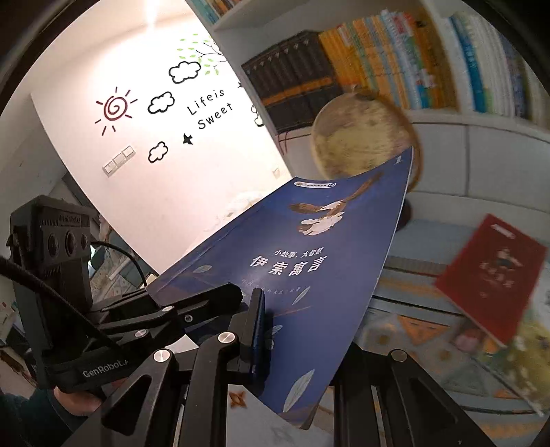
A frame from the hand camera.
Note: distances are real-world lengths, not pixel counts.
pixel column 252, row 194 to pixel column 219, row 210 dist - 1.00 metres
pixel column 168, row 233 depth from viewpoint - 1.41 metres
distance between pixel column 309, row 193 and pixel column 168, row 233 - 1.45 metres
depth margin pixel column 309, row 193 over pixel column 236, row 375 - 0.16 metres
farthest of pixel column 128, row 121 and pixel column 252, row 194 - pixel column 128, row 121
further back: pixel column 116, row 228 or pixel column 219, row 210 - pixel column 219, row 210
